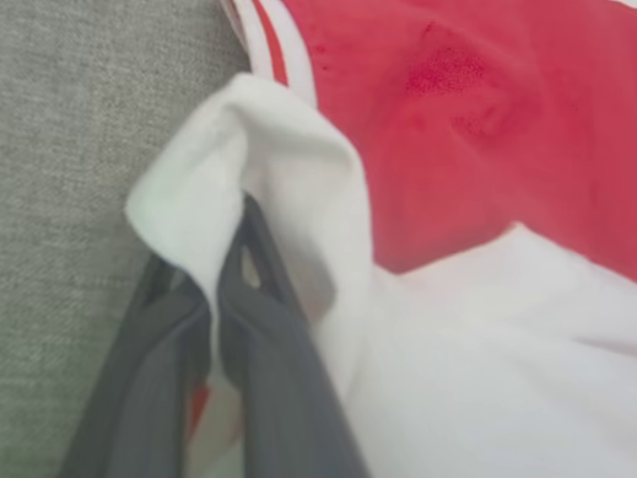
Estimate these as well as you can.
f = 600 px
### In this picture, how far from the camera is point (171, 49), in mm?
139mm

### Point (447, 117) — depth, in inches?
6.3in

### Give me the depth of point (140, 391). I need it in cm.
6.7cm

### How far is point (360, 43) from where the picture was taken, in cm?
15.2cm

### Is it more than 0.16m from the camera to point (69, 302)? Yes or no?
No

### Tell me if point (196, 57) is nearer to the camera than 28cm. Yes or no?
Yes

